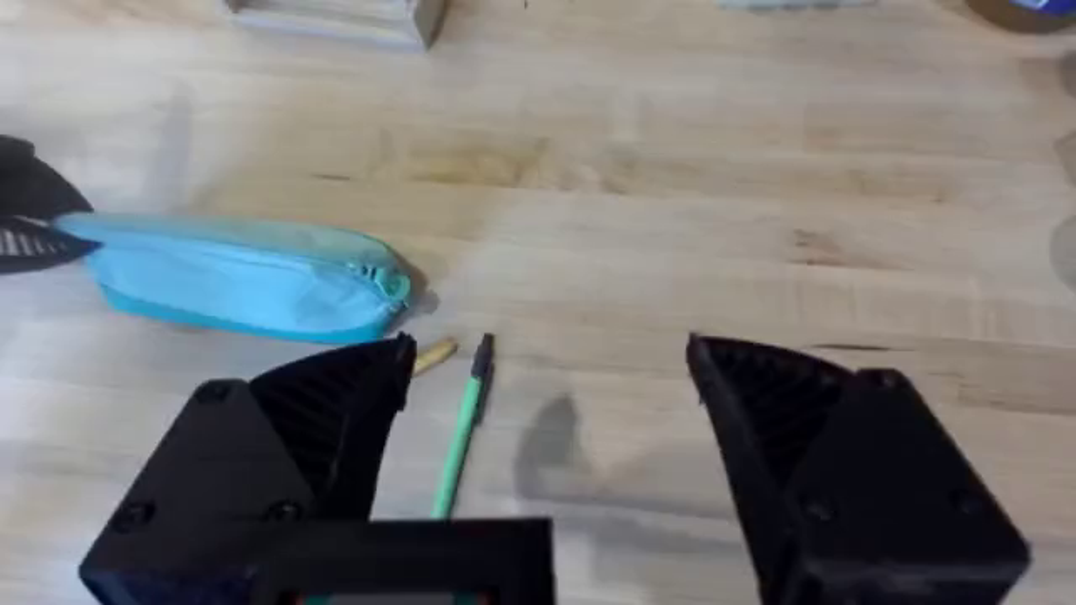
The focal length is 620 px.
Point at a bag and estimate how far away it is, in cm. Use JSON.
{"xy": [236, 276], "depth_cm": 39.1}
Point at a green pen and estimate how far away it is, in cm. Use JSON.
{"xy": [461, 427], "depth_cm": 42.2}
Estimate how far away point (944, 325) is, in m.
0.418
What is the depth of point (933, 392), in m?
0.408
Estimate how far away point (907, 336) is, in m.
0.418
